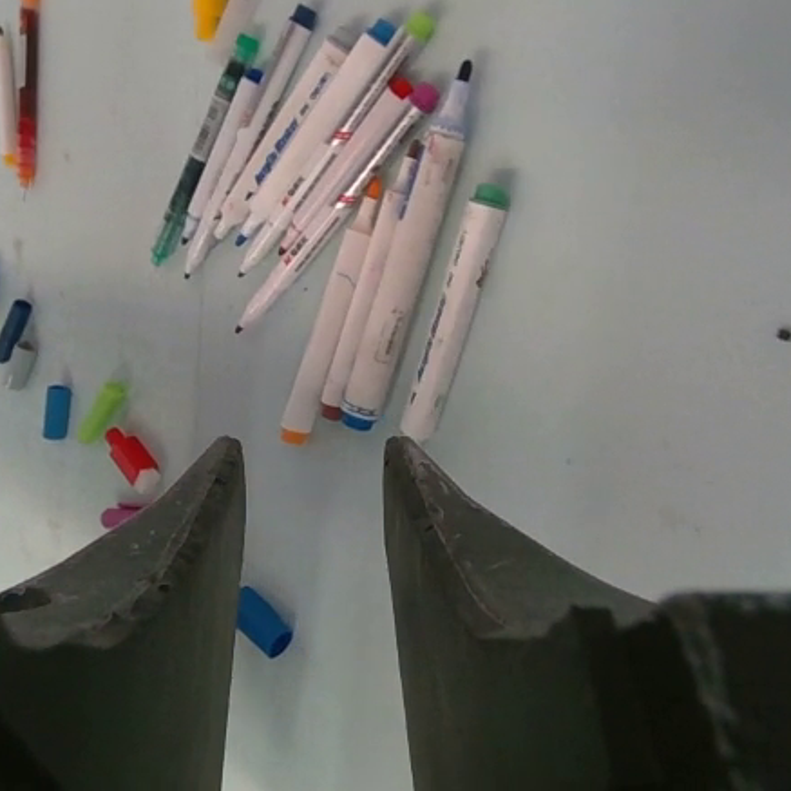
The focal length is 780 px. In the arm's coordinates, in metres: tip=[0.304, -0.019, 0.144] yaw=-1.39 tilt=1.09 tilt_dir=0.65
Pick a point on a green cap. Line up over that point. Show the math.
Green cap: at (419, 26)
Where the gripper would land: (590, 418)
Error right in the image ≈ -0.055 m
Error up in the image ≈ 0.142 m
Image right, in the arm's axes = (cos(yaw), sin(yaw)) = (cos(-1.39), sin(-1.39)) = (0.180, -0.984)
Image up, in the arm's axes = (-sin(yaw), cos(yaw)) = (0.984, 0.180)
Move = error right × image right + error up × image up = -0.055 × (0.180, -0.984) + 0.142 × (0.984, 0.180) = (0.130, 0.080) m
Goal = tip + move = (0.304, -0.019) + (0.130, 0.080) = (0.434, 0.061) m
Length of the move = √(0.130² + 0.080²) = 0.153 m
Already lined up (within 0.02 m)? 0.153 ≥ 0.02, so no
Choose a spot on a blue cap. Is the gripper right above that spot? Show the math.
Blue cap: at (259, 619)
Where the gripper would land: (590, 418)
Error right in the image ≈ -0.145 m
Error up in the image ≈ -0.090 m
Image right, in the arm's axes = (cos(yaw), sin(yaw)) = (cos(-1.39), sin(-1.39)) = (0.180, -0.984)
Image up, in the arm's axes = (-sin(yaw), cos(yaw)) = (0.984, 0.180)
Move = error right × image right + error up × image up = -0.145 × (0.180, -0.984) + (-0.090) × (0.984, 0.180) = (-0.115, 0.126) m
Goal = tip + move = (0.304, -0.019) + (-0.115, 0.126) = (0.189, 0.107) m
Length of the move = √((-0.115)² + 0.126²) = 0.171 m
Lined up (within 0.02 m)? 0.171 ≥ 0.02, so no
